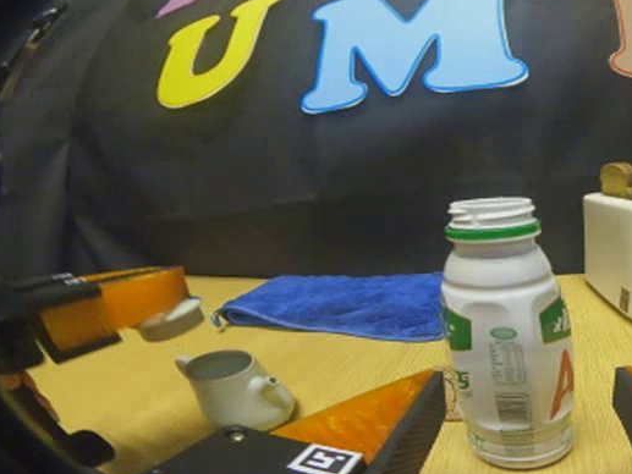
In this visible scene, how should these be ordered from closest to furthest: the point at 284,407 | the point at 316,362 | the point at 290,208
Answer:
the point at 284,407 → the point at 316,362 → the point at 290,208

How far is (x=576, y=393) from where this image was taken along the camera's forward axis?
187 millimetres

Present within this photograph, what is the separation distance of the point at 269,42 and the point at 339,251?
482 mm

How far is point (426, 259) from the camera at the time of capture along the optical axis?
1.784 ft

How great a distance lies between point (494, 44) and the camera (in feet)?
1.368

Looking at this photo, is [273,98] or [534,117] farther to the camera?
[273,98]

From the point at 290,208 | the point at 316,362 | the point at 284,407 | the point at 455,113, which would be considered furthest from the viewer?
the point at 290,208

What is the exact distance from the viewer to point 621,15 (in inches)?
11.89

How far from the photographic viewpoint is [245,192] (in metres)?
0.704

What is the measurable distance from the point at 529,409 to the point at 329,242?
505 millimetres

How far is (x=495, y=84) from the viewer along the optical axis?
43.2 cm

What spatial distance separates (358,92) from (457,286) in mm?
478

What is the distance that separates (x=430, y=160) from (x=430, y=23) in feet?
0.824

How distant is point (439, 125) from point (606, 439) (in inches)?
18.84

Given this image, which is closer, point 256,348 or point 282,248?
point 256,348

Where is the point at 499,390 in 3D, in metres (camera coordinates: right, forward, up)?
(0.076, 0.139, -0.080)

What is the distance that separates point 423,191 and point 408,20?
317mm

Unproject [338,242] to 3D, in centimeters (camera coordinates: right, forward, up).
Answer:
(3.8, 61.8, -1.0)

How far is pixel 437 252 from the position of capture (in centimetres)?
53.2

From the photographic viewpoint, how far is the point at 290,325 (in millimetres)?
429

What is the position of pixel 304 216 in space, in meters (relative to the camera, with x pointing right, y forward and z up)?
(-0.021, 0.639, 0.038)

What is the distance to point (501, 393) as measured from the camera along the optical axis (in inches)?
5.47

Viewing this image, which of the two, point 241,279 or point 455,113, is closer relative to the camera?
point 455,113
